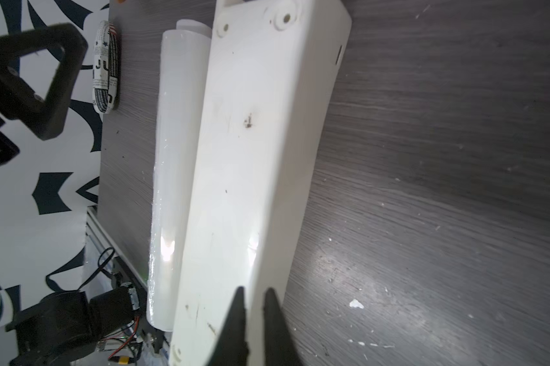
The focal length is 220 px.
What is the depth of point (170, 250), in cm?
23.0
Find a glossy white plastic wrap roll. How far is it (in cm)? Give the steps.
Position in the image: (184, 59)
Edges: (152, 324), (188, 20)
Size in the image = √((188 - 152)² + (324 - 20)²) = 306 px
Actual size ≈ 30.8 cm
Distance = focal length × actual size / size in the image = 220 × 30.8 / 306 = 22.1 cm
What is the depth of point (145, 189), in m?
0.38
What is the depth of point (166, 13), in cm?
33.5
